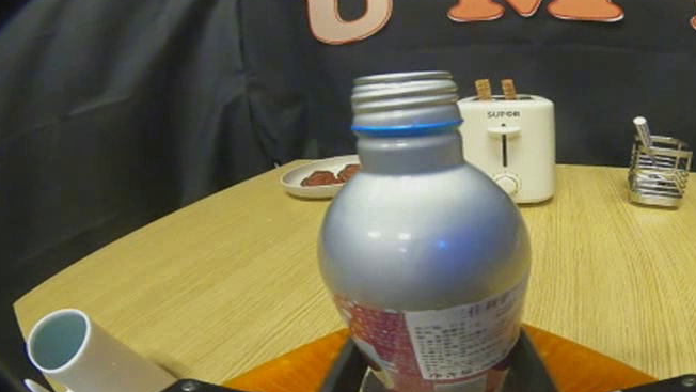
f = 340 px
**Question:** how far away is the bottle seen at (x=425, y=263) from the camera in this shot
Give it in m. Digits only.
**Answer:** 0.087

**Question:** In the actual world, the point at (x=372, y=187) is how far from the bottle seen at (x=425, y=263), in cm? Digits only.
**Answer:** 3.0

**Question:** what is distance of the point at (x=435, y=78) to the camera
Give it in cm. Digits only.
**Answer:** 9.3

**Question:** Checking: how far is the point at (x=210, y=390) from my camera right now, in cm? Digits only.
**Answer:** 8.2

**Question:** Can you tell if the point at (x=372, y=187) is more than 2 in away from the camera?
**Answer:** Yes.

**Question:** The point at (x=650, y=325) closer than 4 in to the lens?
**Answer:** No.

